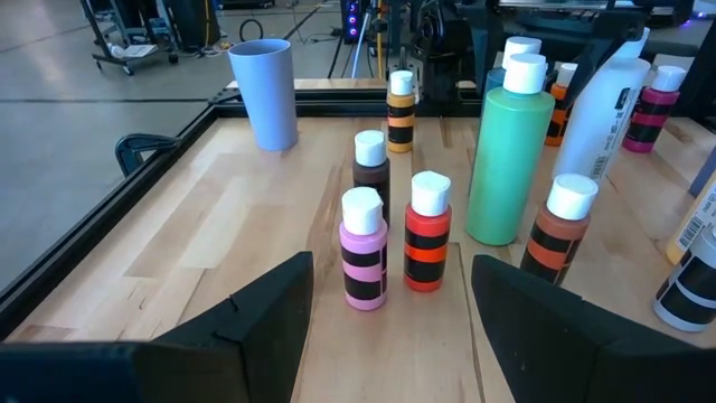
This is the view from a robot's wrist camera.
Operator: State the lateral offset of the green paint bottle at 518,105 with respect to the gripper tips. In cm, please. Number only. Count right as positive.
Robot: 10.2
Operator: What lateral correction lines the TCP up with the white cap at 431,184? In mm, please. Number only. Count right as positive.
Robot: 37
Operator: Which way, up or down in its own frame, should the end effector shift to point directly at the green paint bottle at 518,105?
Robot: up
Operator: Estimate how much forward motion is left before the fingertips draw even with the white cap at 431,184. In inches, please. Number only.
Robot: 5.6
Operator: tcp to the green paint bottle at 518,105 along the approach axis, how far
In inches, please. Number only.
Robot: 6.7
